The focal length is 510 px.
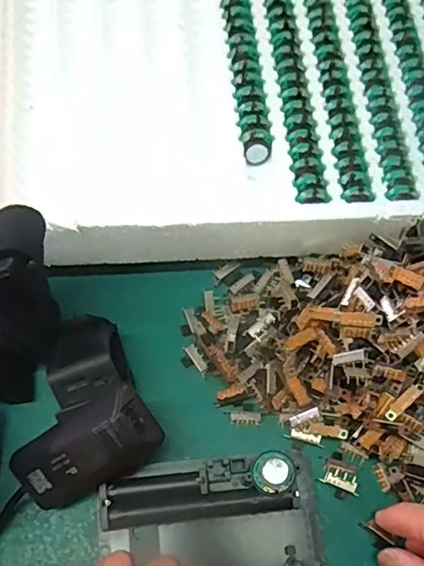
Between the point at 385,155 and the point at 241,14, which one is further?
the point at 241,14

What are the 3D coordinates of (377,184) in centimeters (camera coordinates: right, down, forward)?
(9.2, -4.9, 29.9)

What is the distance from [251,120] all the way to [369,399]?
0.169 meters

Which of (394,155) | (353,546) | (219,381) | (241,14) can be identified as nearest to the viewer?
(353,546)

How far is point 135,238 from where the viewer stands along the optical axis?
274 mm

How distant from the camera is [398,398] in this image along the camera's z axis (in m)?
0.238

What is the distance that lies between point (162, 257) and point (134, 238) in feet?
0.067

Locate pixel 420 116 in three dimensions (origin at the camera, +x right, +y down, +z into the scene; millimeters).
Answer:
(122, -89, 325)

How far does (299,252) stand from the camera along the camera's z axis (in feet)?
0.972

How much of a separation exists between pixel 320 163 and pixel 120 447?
0.631 ft

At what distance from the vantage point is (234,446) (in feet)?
0.841

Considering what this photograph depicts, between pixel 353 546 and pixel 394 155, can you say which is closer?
pixel 353 546

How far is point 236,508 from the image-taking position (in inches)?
9.03

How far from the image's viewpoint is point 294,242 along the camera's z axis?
289 mm

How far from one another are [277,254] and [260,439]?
0.104m

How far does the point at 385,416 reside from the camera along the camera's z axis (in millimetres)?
241

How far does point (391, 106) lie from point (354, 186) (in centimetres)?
6.4

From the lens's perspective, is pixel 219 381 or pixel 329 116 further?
pixel 329 116

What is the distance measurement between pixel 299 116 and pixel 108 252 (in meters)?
0.135

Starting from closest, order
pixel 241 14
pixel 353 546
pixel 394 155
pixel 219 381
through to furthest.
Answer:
1. pixel 353 546
2. pixel 219 381
3. pixel 394 155
4. pixel 241 14

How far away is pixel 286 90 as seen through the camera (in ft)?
1.085

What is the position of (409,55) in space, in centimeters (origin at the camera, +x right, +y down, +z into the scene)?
(12.1, -12.9, 35.0)

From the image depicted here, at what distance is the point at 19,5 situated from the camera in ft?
1.231
